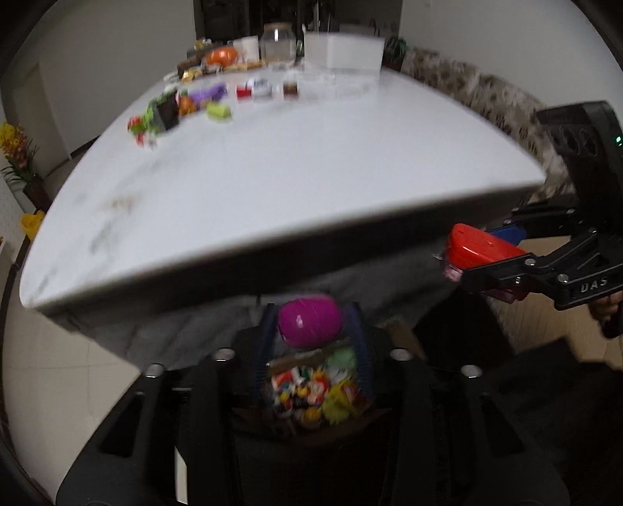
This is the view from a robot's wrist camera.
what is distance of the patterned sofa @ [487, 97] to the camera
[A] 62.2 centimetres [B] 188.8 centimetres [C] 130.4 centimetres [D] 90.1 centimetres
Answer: D
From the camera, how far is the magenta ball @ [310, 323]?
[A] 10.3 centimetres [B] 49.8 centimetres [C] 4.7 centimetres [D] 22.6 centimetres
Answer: A
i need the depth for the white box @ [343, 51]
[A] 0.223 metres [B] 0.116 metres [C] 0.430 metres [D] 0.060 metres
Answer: C
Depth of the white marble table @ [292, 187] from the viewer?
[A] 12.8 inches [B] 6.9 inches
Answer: B
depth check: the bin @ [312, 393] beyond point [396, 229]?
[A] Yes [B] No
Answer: A
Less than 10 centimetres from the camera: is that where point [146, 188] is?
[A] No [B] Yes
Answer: A
